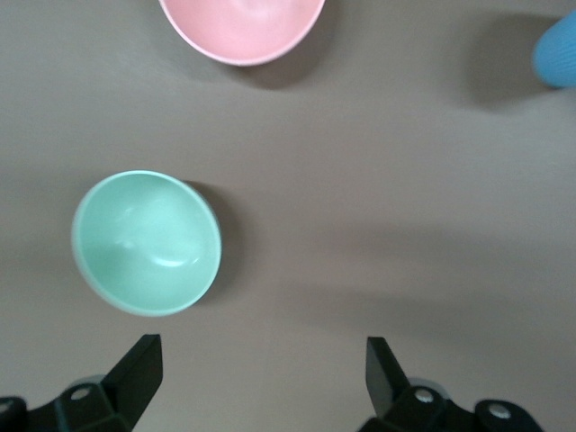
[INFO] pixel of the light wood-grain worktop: no light wood-grain worktop in view
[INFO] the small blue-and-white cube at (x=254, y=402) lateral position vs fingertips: not in the image
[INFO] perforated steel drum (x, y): perforated steel drum not visible
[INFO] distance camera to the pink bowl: 312mm
